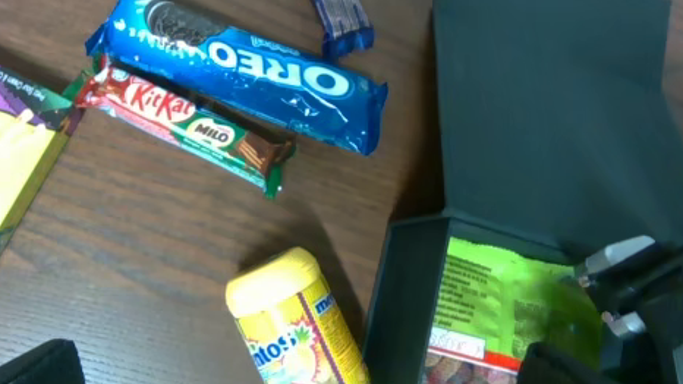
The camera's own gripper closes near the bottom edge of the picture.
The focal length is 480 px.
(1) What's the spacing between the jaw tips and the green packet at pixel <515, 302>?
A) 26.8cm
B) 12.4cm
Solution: A
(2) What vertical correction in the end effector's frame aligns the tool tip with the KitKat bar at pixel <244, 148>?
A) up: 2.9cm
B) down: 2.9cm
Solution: B
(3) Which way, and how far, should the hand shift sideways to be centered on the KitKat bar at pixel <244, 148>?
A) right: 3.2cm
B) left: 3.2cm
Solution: B
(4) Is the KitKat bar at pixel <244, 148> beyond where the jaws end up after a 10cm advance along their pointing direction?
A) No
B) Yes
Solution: B
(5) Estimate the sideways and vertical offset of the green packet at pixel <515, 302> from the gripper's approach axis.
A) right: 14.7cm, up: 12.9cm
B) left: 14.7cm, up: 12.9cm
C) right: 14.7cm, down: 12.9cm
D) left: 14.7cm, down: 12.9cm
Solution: C
